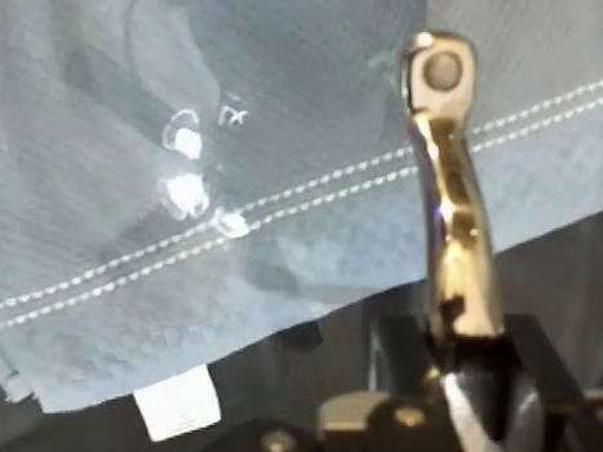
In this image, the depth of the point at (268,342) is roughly 43.1cm.
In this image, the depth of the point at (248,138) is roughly 38.1cm.
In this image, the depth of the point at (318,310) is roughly 42.8cm.
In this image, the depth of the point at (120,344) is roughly 40.7cm.
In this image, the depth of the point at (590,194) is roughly 44.1cm.
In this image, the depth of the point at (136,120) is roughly 36.5cm.
